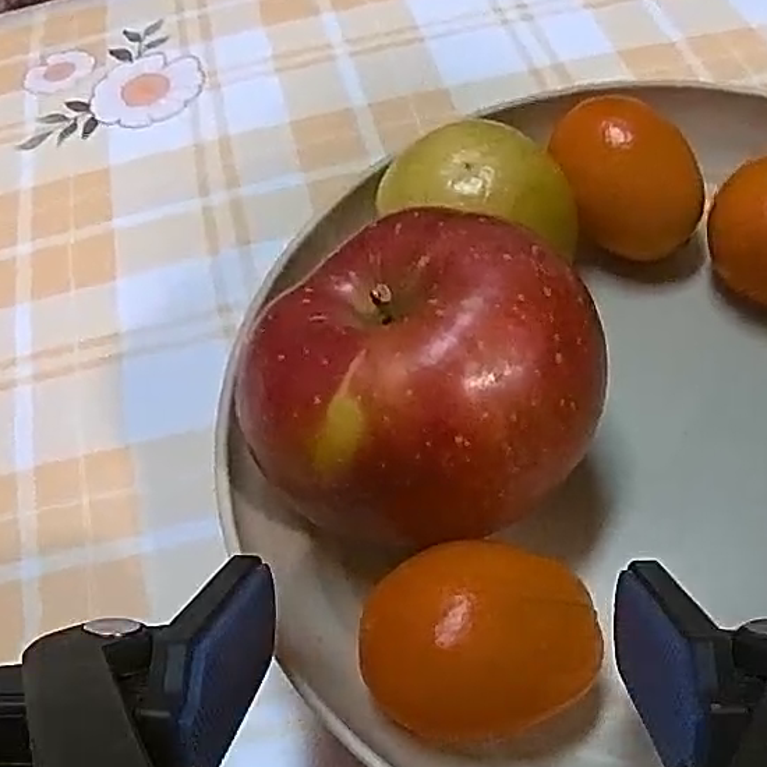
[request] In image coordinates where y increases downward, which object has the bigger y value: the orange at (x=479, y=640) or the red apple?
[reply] The orange.
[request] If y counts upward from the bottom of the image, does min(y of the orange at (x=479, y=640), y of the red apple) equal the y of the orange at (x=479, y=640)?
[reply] Yes.
